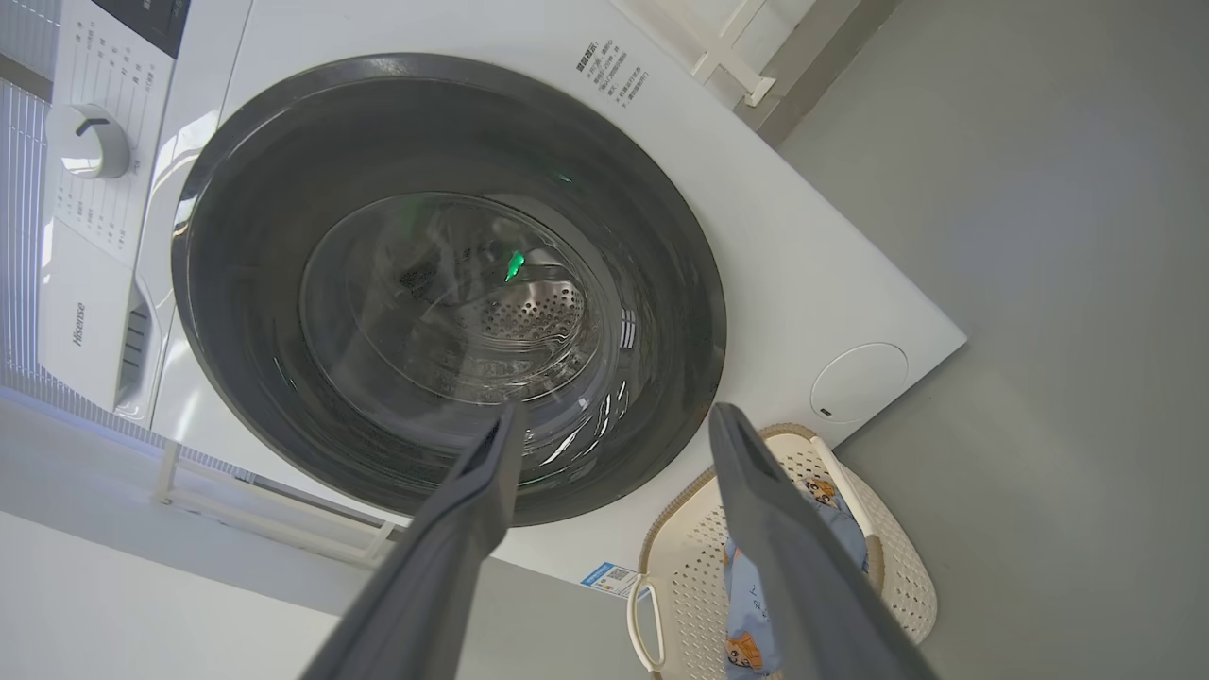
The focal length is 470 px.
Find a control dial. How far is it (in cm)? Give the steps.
Pixel: (90, 142)
Edges: (89, 103), (89, 178)
Span in pixels = 178 − 103 = 75 px
True span ≈ 5.6 cm
Distance = focal length × true span / span in pixels = 470 × 5.6 / 75 = 35.1 cm
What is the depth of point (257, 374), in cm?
40.9
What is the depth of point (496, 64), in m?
0.311
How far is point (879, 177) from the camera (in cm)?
74.0
